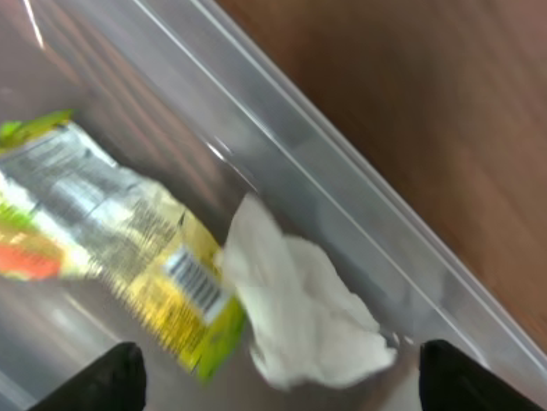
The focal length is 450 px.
Input: If the wrapper and the tissue were packed into a tray keeping their left-to-right order from the photo, which end would the wrapper go in, left or right?
Output: left
Input: If the tissue got shoved toward the wrapper, would it move to the right from the camera's view?
Output: no
Input: Tearing strips off a print of this image starting at its bottom, which of the tissue or the wrapper is torn away first?
Output: the tissue
Input: Want the tub at pixel (363, 218) closer to the image centre? Push it from which side, left or right?
Output: right
